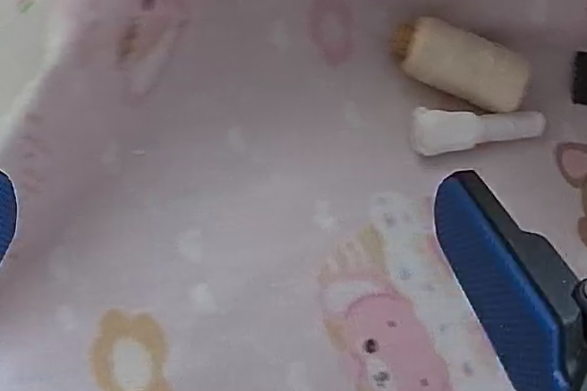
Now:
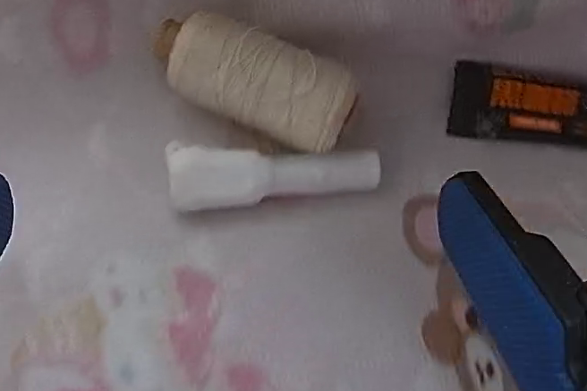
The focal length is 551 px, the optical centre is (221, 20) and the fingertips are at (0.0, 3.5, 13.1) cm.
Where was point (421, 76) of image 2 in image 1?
[555, 61]
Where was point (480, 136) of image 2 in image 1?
out of view
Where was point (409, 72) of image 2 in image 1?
[548, 59]
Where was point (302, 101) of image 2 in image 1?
[501, 78]
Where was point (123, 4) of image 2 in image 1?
[360, 11]
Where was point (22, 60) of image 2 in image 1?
[290, 53]
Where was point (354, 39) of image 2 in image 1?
[518, 35]
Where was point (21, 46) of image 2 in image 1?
[289, 42]
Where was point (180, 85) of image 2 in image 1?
[414, 69]
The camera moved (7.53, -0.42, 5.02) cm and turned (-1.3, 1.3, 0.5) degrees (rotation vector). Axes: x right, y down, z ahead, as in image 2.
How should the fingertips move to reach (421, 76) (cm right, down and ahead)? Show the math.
Same point in image 1: (555, 61)
Lens distortion: too large to triangulate
Depth ~ 14.8 cm
Right of the camera ~ 5.6 cm
Down from the camera ~ 1.6 cm
From the fingertips = (right, down, depth) - fingertips = (5.6, 1.6, 14.8) - (0.0, 3.5, 13.1) = (5.6, -1.9, 1.7) cm
Between the fingers? no
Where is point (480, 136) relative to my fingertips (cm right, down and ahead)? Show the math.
Same point in image 1: out of view, so can't triangulate
Depth ~ 14.1 cm
Right of the camera ~ 7.3 cm
Down from the camera ~ 3.3 cm
From the fingertips = (right, down, depth) - fingertips = (7.3, 3.3, 14.1) - (0.0, 3.5, 13.1) = (7.3, -0.2, 1.0) cm
Between the fingers? no
